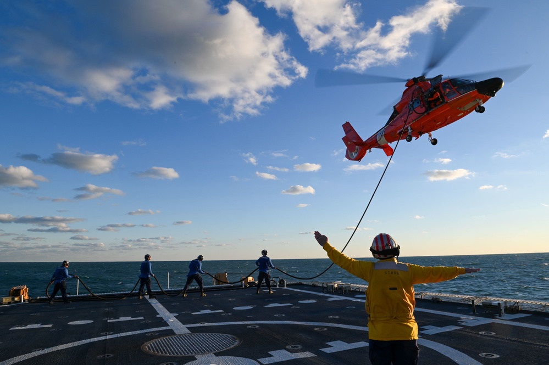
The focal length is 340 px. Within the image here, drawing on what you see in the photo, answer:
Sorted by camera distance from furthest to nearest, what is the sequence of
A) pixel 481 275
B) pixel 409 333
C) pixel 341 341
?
1. pixel 481 275
2. pixel 341 341
3. pixel 409 333

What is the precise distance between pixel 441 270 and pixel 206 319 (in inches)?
345

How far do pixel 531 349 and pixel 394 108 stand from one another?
15.7m

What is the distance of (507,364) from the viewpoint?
6160 millimetres

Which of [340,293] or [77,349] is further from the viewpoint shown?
[340,293]

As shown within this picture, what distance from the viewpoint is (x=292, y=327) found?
951cm

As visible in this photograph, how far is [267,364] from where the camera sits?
6.45m

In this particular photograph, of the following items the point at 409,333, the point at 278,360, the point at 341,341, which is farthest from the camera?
the point at 341,341

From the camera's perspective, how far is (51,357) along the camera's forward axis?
7293 mm

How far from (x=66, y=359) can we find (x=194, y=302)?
328 inches

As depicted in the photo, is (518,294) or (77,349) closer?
(77,349)

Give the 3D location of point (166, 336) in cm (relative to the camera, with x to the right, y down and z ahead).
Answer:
(-281, 401, 891)

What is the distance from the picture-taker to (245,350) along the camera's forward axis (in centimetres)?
742

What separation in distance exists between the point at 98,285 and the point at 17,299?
57.9 m

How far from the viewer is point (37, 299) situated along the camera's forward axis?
1658cm

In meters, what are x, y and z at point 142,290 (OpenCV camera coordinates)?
(-6.73, 5.50, 17.45)

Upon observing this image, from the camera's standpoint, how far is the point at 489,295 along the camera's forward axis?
125 ft

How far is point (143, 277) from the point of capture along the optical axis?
661 inches

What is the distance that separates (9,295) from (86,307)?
4.75m

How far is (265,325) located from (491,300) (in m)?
7.44

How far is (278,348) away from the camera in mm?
7539

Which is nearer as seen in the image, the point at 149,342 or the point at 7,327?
the point at 149,342

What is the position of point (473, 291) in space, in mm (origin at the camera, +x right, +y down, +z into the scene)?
(24202, 13201, 41469)
